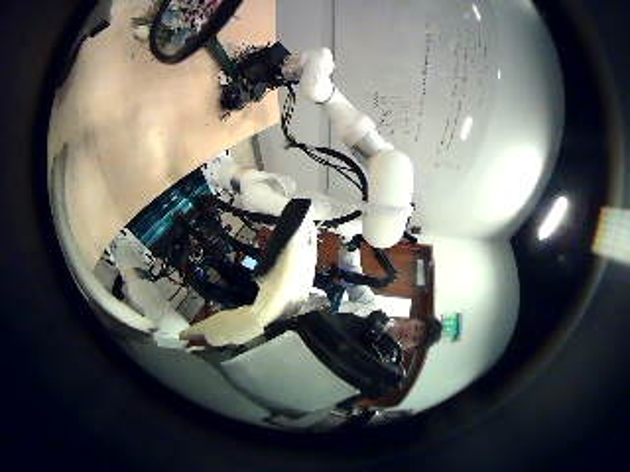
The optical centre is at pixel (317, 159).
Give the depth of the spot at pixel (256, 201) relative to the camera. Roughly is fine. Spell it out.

thirty-two centimetres

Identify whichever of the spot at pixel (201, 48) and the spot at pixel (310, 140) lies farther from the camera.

the spot at pixel (310, 140)

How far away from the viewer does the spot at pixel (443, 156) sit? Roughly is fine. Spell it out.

ninety-three centimetres

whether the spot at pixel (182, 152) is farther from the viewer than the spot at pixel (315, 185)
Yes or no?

no

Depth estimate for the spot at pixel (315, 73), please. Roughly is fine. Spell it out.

thirty-two centimetres

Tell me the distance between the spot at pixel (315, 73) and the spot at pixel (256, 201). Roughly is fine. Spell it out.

thirty-three centimetres

